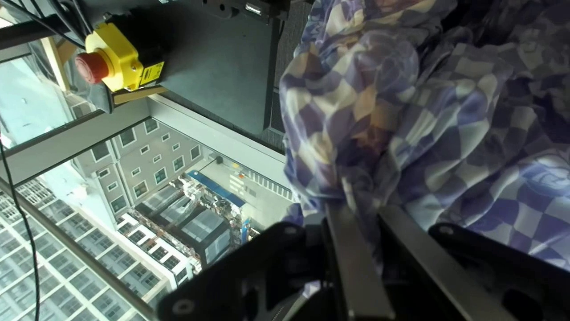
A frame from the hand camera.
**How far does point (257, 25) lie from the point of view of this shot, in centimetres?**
35.2 centimetres

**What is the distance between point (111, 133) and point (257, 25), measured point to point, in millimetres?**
1843 millimetres

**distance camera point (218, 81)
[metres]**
0.438 metres

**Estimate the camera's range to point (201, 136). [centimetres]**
203.0 centimetres

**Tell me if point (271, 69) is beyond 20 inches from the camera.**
nope

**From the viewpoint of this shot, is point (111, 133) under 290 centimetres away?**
yep

